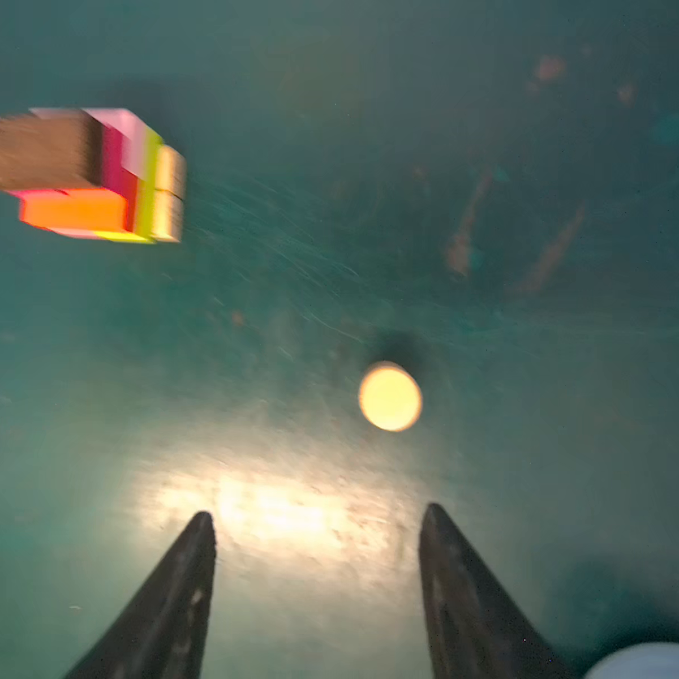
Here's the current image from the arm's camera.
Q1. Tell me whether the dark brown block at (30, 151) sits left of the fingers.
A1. Yes.

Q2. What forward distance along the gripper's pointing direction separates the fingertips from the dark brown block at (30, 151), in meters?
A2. 0.129 meters.

